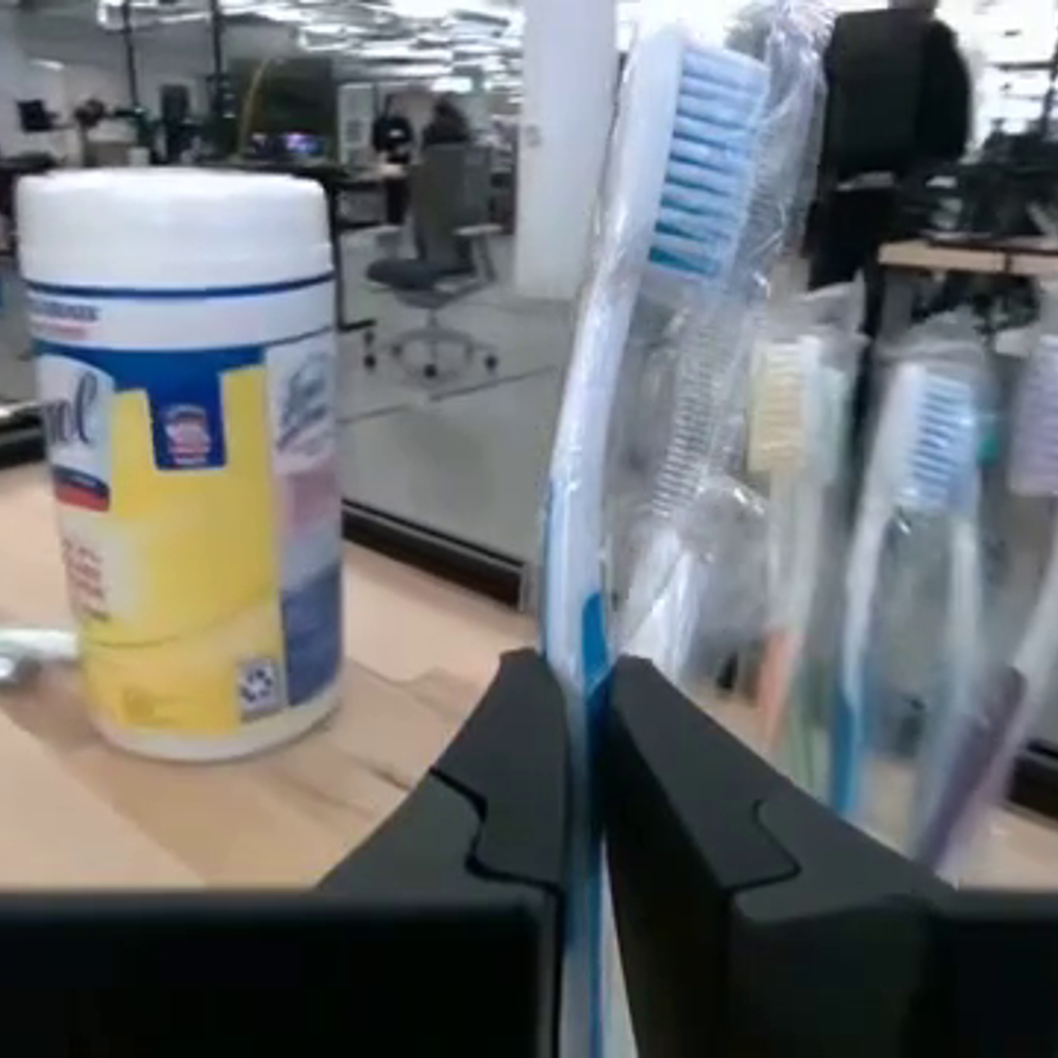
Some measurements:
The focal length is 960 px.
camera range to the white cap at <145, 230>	29.8 cm
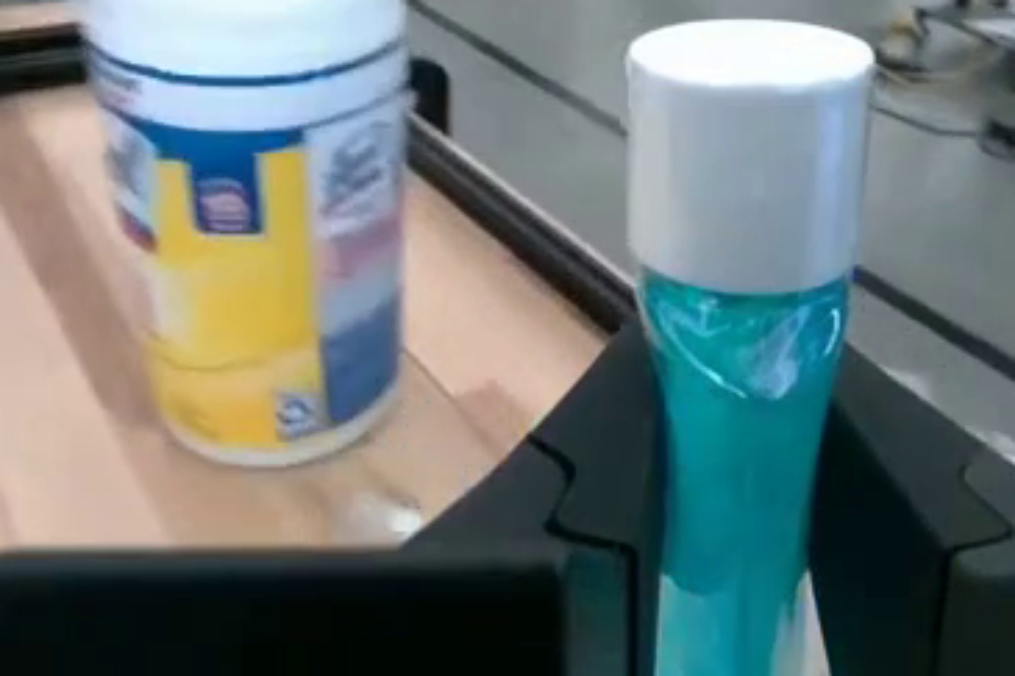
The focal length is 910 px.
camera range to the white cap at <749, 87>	7.7 cm
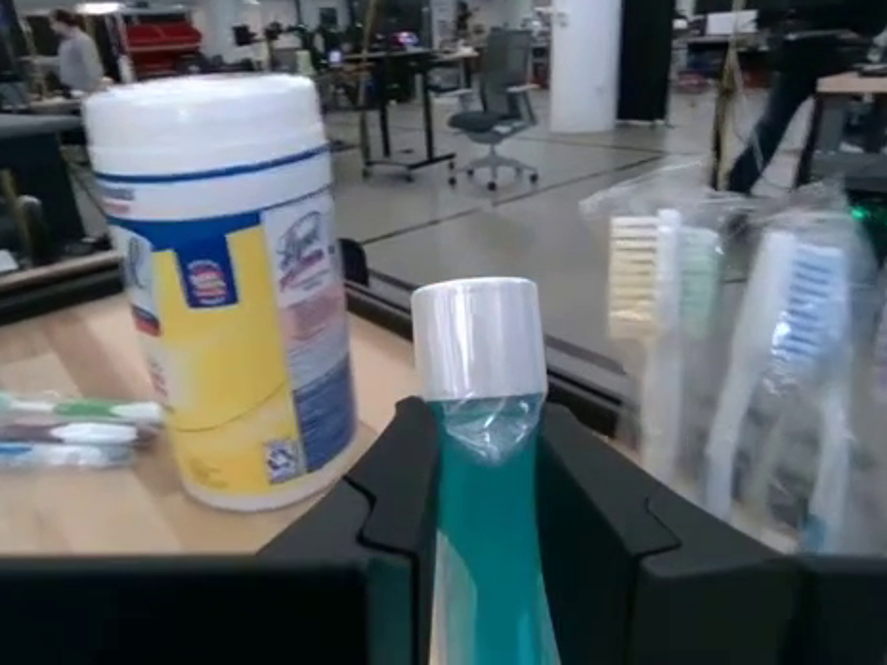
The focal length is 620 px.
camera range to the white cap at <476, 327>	10.0 cm
